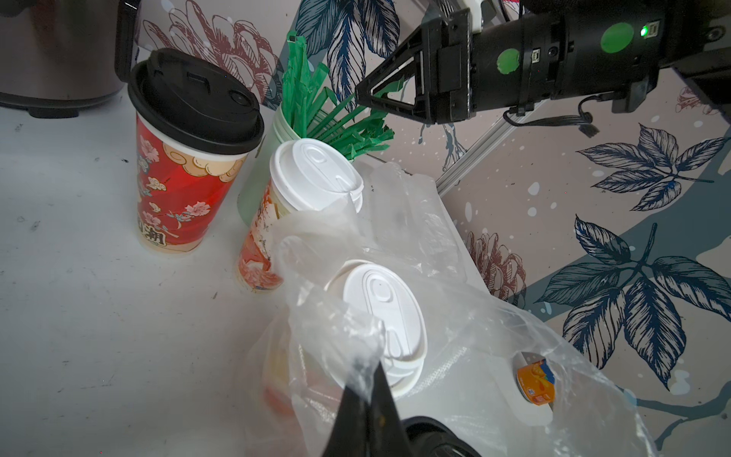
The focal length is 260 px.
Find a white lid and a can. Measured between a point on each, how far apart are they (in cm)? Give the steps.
White lid: at (313, 175), depth ≈ 20.9 cm
Can: at (534, 376), depth ≈ 51.3 cm
Gap across the image ≈ 50.1 cm
Depth gap = 51.3 - 20.9 = 30.4 cm
Total distance = sqrt(gap across the image^2 + depth gap^2) = sqrt(50.1^2 + 30.4^2) = 58.6 cm
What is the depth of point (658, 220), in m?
0.508
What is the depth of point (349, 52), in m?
0.576
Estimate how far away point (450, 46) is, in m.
0.184
